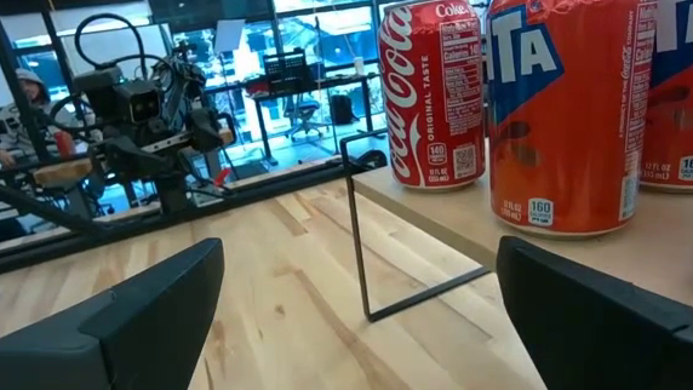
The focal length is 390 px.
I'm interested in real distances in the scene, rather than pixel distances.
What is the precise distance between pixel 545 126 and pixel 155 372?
170 millimetres

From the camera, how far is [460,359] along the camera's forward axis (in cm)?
32.1

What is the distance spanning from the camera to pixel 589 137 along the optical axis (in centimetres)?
16.6

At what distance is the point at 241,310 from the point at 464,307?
229 mm

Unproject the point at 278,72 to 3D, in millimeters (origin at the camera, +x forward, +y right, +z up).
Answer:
(2947, -516, 925)

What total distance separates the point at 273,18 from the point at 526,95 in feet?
10.493

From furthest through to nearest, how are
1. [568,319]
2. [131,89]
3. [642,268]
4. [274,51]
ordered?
[274,51]
[131,89]
[642,268]
[568,319]

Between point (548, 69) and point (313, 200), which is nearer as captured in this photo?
point (548, 69)

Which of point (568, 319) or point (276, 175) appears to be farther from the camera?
point (276, 175)

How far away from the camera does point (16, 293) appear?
1.716 feet

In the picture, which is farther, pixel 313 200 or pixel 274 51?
pixel 274 51

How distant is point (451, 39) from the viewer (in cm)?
22.5

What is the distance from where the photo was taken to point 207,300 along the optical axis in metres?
0.094

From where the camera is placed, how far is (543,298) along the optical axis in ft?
0.309

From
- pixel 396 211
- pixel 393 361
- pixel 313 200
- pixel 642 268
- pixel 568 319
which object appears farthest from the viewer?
pixel 313 200

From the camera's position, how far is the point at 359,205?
63.8 centimetres

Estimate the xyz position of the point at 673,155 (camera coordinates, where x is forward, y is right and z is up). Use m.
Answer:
(0.205, 0.167, 0.020)

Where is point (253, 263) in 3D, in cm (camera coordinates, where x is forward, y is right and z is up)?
(51.0, -12.1, -8.9)

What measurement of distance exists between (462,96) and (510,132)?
0.061m

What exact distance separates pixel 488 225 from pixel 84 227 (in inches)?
26.47

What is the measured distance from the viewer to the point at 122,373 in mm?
62

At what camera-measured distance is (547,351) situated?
96 mm

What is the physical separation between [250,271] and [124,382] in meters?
0.442
